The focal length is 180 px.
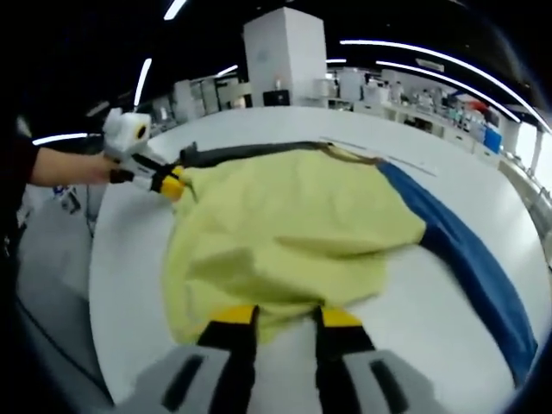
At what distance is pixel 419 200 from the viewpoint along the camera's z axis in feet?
0.64

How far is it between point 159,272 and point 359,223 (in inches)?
8.27

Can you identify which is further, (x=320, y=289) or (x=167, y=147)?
(x=167, y=147)

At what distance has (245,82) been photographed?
274.0 centimetres

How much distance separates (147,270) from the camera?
155 mm

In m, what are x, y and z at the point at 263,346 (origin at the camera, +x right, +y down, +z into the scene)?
(-0.014, 0.085, 0.102)

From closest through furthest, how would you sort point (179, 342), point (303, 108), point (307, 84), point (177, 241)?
point (179, 342), point (177, 241), point (303, 108), point (307, 84)

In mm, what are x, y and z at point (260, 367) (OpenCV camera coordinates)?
(-16, 96, 90)

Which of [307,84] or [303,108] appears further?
[307,84]

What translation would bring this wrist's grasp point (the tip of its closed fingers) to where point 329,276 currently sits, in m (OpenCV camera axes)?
(0.024, -0.012, 0.008)

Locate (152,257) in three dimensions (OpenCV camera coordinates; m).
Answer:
(-0.154, 0.042, 0.169)

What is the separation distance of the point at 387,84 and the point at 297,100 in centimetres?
363.9

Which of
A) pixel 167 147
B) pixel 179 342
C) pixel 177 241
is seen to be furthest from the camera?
pixel 167 147

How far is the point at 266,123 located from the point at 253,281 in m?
0.65

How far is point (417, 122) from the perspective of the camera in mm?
2995

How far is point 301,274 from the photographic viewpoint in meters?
0.13

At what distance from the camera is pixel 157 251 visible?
0.17 meters

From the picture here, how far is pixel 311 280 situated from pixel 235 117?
1014mm

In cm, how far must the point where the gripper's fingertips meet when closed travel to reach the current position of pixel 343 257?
5.3

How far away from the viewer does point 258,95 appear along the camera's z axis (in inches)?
106.62

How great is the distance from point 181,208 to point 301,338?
21.3 cm

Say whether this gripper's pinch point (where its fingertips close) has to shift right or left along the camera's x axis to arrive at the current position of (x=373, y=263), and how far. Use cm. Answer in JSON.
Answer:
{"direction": "right", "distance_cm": 6.8}

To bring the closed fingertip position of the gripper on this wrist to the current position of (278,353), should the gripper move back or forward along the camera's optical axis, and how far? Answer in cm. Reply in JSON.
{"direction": "back", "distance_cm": 3.1}

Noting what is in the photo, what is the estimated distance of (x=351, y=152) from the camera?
331 mm

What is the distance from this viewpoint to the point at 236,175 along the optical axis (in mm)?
251

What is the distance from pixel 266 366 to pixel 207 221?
0.15 m

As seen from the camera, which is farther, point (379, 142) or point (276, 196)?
point (379, 142)
